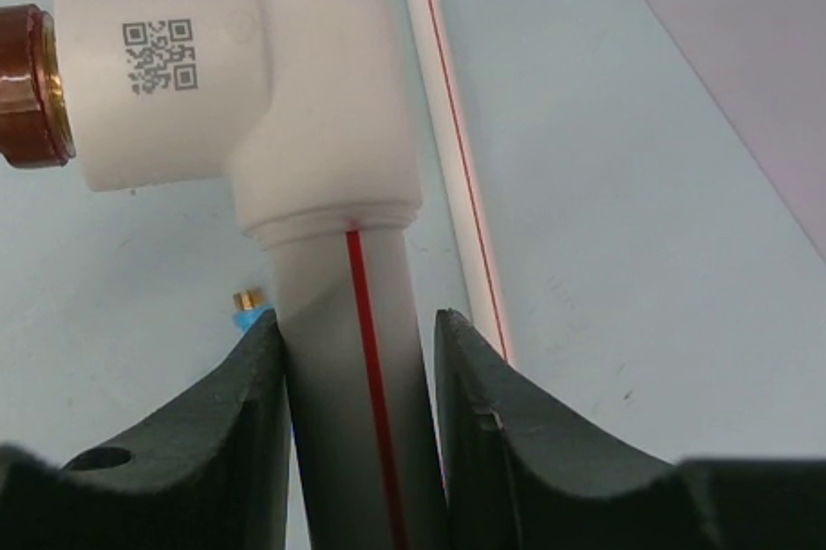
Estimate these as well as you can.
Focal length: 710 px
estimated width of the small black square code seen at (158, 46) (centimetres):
1.1
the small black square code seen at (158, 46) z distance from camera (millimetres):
114
